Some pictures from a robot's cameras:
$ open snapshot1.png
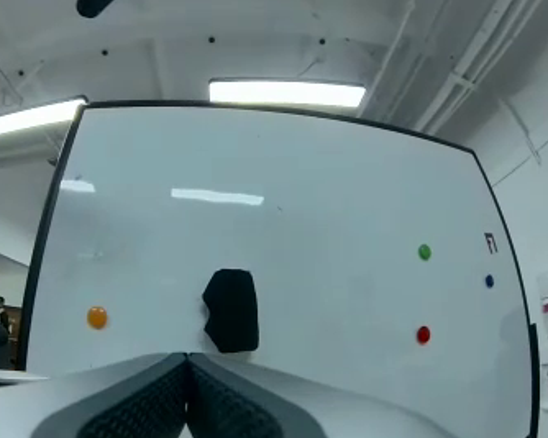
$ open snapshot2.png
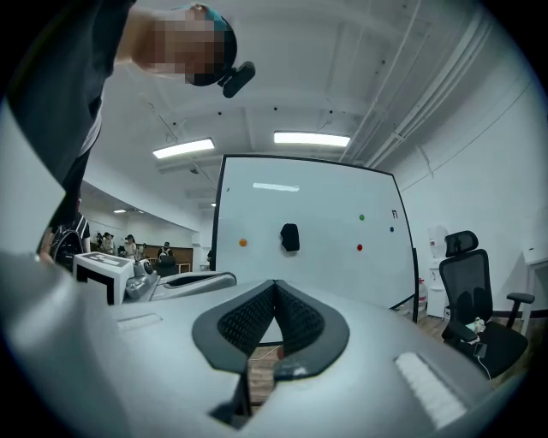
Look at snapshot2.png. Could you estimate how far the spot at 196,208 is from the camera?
It's 5126 millimeters away.
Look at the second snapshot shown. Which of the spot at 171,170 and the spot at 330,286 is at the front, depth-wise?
That's the spot at 330,286.
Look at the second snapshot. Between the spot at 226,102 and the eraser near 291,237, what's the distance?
It comes to 2717 millimeters.
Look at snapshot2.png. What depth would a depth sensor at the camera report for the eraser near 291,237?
About 513 millimeters from the camera.
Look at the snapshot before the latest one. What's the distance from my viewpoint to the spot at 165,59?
Maybe 2147 millimeters.
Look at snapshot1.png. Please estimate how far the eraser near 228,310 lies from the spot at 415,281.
I'd say 380 millimeters.
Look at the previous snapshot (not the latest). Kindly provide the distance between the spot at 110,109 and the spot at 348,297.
Roughly 606 millimeters.
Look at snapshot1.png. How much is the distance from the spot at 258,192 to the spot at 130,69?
Around 2706 millimeters.
